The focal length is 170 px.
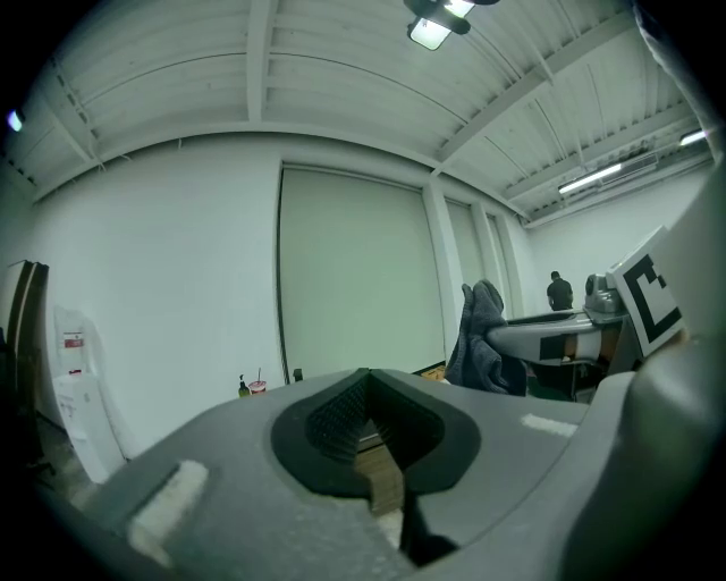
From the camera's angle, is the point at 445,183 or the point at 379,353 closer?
the point at 379,353

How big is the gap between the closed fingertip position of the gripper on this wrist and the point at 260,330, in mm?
1026

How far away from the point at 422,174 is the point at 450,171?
1.308 feet

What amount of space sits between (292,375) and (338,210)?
133.5 cm

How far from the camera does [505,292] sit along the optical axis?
226.0cm

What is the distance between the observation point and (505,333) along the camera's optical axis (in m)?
0.14

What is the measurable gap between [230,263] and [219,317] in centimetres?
32.6

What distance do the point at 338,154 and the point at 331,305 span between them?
129.1cm

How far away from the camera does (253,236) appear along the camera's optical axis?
0.95 m

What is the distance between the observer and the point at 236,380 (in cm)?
78.6

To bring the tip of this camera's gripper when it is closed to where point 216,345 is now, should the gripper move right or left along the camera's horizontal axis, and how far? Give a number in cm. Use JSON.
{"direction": "left", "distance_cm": 87.0}

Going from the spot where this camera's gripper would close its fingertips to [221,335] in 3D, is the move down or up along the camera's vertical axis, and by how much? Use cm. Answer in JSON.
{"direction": "down", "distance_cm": 23.3}

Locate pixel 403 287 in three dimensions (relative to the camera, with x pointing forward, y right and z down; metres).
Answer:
(1.506, 0.348, 0.012)

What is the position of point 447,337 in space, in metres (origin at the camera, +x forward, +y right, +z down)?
(1.591, 0.842, 0.522)

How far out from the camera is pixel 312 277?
121.7 centimetres

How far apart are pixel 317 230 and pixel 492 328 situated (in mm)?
1325

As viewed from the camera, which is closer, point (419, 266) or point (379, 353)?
point (379, 353)

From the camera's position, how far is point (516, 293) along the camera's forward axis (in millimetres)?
2250

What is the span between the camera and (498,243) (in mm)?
2417

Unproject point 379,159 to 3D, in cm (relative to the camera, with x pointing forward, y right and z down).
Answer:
(142.6, 14.5, -123.2)

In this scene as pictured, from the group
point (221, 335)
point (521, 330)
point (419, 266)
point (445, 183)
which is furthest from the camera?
point (445, 183)

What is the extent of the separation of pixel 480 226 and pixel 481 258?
18.46 inches

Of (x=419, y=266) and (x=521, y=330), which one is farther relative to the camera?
(x=419, y=266)

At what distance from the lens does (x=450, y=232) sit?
168.4 cm

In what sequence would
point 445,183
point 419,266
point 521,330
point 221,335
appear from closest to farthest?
point 521,330 < point 221,335 < point 419,266 < point 445,183

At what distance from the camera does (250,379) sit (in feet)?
2.69

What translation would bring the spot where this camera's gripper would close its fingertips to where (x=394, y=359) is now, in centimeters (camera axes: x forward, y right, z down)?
(126.7, 24.5, 57.0)
